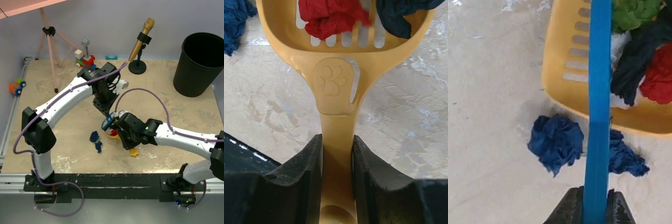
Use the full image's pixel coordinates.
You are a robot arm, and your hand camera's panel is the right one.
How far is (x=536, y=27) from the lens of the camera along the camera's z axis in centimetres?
27.9

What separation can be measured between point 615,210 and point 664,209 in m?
0.28

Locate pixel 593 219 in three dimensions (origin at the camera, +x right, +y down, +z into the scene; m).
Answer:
(0.010, 0.031, 0.109)

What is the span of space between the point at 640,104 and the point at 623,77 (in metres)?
0.04

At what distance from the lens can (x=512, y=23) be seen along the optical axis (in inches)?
10.94

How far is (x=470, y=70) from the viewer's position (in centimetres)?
29.4

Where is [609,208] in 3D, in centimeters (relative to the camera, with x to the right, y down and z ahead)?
(1.5, 2.9, 11.6)

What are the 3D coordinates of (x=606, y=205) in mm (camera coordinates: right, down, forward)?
(14, 28, 117)

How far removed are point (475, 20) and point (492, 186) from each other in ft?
0.47

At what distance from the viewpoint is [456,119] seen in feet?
1.03

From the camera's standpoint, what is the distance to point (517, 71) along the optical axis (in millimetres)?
295

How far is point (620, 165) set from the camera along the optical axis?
325 mm

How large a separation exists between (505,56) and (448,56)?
0.128ft

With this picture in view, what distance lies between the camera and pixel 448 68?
0.29 m

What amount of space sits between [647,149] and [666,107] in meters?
0.09

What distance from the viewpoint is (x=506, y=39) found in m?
0.28

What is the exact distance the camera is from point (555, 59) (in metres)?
0.26
